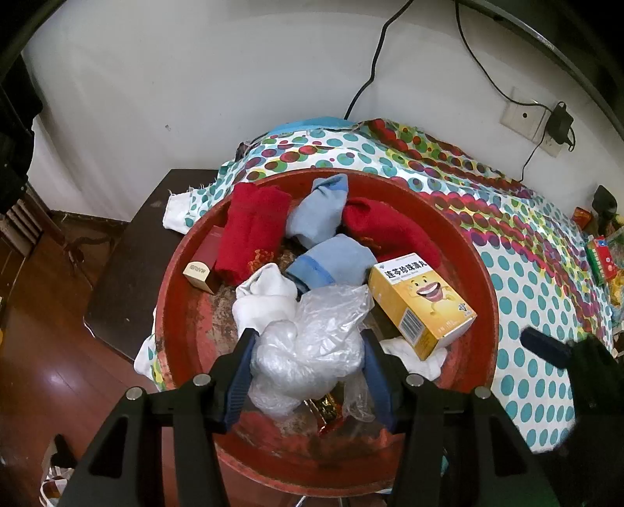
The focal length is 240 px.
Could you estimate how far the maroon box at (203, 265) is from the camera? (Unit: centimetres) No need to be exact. 21 cm
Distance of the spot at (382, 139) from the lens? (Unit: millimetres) 357 mm
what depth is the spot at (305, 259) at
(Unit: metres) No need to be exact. 0.21 m
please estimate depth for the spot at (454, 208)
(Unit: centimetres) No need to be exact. 30 cm
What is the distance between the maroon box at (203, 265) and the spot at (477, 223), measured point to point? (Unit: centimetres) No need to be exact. 36 cm
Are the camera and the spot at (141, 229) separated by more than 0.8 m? no
